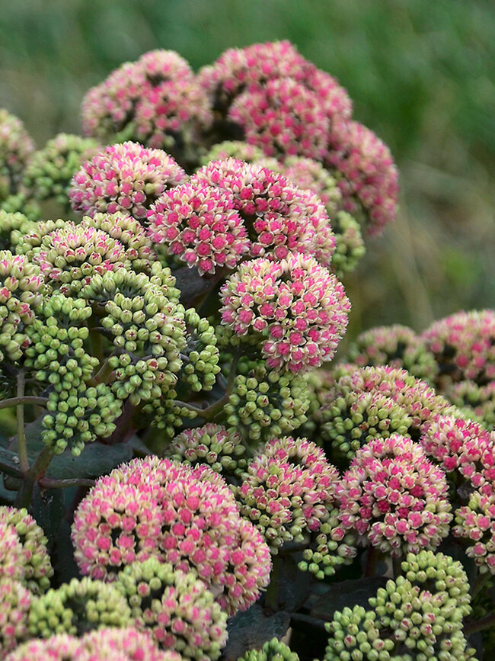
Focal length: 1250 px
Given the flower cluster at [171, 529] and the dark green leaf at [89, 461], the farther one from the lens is the dark green leaf.
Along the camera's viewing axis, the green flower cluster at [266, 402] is 52.4cm out.
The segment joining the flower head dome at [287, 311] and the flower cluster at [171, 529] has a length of 10.1cm.
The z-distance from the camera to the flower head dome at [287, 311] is 50.7cm.
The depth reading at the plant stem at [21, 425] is 50.4cm.
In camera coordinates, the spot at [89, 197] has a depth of 54.8cm.
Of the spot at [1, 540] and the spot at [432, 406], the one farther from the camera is the spot at [432, 406].
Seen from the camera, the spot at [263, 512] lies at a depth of 51.1cm.
